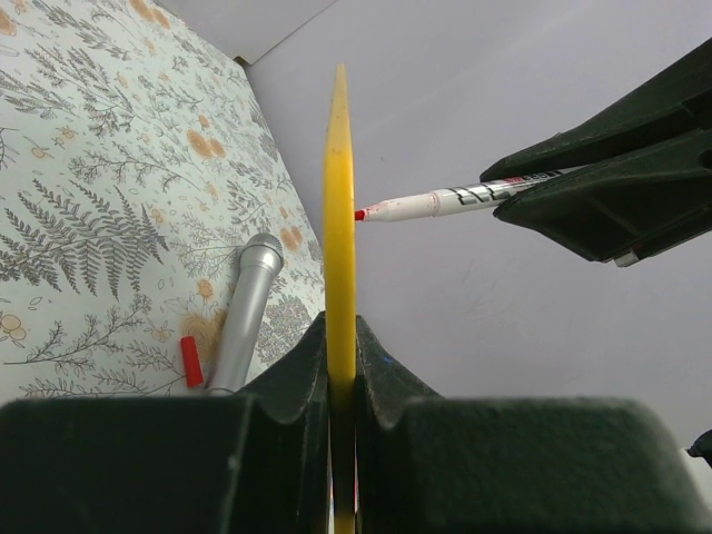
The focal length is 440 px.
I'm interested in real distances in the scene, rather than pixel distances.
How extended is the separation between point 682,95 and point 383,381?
0.179 metres

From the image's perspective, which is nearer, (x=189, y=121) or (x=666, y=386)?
(x=189, y=121)

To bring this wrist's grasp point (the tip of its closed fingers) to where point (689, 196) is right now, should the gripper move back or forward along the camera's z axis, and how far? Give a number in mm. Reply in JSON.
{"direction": "forward", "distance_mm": 32}

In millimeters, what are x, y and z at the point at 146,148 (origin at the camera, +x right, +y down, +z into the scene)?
(-202, -123, 436)

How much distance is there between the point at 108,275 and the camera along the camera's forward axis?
327mm

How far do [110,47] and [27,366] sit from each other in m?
0.366

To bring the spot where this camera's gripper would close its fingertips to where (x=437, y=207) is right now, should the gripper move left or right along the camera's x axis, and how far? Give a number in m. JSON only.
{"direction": "right", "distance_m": 0.035}

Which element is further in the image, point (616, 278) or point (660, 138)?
point (616, 278)

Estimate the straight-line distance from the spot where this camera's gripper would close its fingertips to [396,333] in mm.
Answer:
613

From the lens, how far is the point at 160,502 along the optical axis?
0.029m

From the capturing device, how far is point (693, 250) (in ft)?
1.988

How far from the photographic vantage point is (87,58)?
1.364 ft

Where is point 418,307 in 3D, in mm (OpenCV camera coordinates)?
(121, 62, 738)

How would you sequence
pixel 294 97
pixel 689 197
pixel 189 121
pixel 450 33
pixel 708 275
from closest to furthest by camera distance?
pixel 689 197, pixel 189 121, pixel 708 275, pixel 450 33, pixel 294 97

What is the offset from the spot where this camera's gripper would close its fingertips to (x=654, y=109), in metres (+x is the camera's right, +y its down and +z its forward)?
(0.125, -0.083, 0.024)

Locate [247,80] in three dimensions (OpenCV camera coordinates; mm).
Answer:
(-181, -345, 786)

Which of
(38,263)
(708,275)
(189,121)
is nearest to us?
(38,263)

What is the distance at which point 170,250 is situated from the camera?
402 millimetres

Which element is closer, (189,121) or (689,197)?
(689,197)

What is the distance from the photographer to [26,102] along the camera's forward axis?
329mm

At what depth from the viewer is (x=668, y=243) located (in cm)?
20.4

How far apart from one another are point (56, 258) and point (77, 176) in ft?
0.271

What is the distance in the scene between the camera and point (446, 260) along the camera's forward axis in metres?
0.722

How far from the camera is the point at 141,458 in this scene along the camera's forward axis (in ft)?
0.102

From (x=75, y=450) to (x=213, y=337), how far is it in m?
0.386

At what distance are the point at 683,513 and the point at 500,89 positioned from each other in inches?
29.85

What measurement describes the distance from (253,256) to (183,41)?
1.223ft
